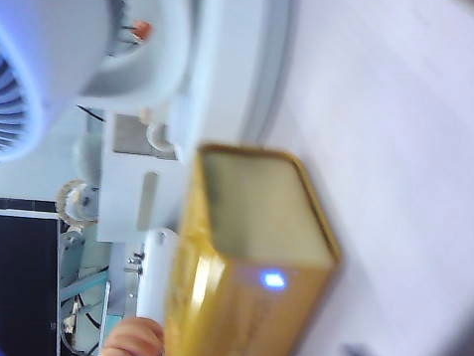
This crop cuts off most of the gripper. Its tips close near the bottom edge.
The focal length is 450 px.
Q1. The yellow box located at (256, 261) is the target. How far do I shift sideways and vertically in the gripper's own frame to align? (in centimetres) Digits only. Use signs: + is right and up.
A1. [+2.5, -3.9]

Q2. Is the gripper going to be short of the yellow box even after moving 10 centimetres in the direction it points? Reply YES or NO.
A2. NO

